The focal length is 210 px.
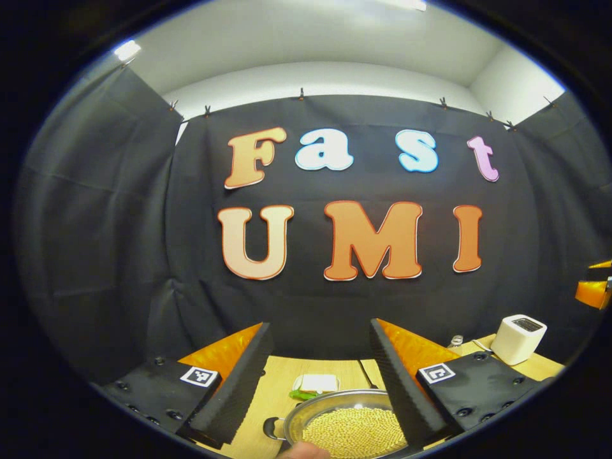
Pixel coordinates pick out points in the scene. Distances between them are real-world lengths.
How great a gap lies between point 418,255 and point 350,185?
0.36 m

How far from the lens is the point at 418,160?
0.64 metres

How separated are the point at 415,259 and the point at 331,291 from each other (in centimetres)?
31.8

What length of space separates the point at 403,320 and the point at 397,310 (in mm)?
60

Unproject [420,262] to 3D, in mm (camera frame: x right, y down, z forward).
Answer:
(392, 128, 613)

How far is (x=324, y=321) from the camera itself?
0.67m

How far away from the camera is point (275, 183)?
0.72m

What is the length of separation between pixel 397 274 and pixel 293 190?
0.49m

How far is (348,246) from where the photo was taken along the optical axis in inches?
25.70

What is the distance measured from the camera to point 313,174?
0.70m

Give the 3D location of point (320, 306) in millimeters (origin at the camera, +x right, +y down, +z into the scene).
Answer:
(49, 310, 669)

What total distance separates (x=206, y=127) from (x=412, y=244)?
3.559 ft

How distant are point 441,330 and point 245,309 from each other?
799mm

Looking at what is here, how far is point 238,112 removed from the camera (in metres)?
0.79

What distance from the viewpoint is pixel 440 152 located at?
2.022ft

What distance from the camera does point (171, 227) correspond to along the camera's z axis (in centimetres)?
80.2

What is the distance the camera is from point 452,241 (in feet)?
1.95

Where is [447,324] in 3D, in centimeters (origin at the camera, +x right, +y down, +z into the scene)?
(55.7, 42.5, 57.5)
